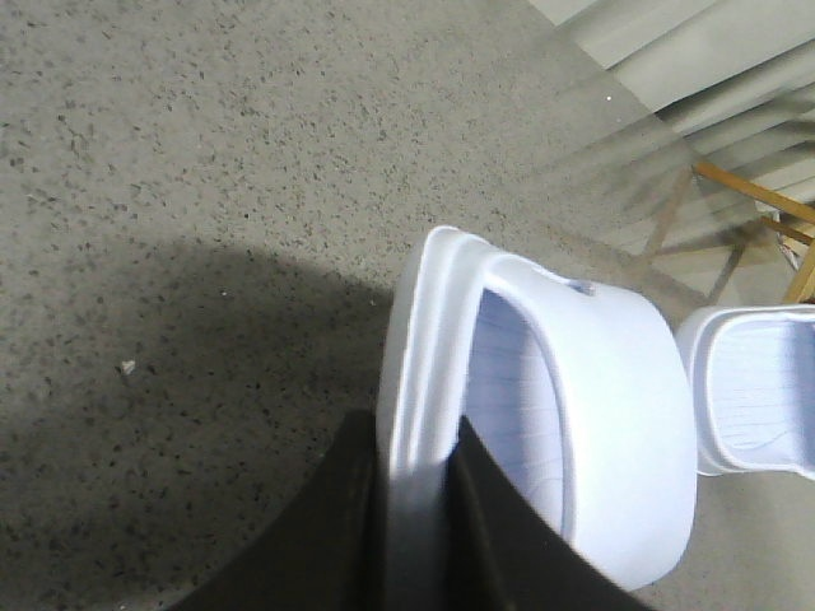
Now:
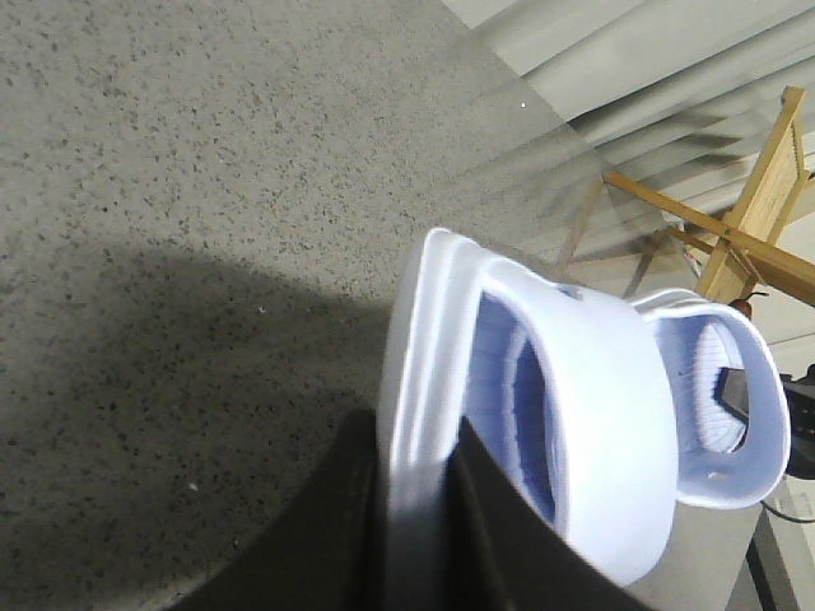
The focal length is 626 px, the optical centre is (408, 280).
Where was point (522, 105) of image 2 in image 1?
[608, 97]
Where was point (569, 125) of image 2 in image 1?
[657, 115]
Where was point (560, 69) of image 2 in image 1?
[648, 60]
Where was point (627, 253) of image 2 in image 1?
[717, 245]
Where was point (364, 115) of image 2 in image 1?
[458, 117]
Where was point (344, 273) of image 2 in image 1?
hidden
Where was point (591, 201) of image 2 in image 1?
[679, 192]
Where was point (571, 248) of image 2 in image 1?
[658, 240]
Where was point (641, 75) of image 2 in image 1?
[733, 63]
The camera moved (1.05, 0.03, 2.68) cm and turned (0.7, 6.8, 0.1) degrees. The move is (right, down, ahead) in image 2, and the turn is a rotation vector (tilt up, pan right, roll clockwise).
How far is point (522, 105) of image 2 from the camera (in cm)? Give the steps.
Same point in image 1: (608, 97)
Lens distortion: small
Without the rotation = (608, 97) rotated by (-0.7, -6.8, -0.1) degrees = (528, 110)
Disparity in x = 528 - 522 = 6 px, too small to triangulate
Depth ≈ 71.9 cm
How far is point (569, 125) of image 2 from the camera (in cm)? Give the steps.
Same point in image 1: (657, 115)
Lens distortion: small
Without the rotation = (657, 115) rotated by (-0.7, -6.8, -0.1) degrees = (574, 129)
Disparity in x = 574 - 569 = 5 px, too small to triangulate
Depth ≈ 90.7 cm
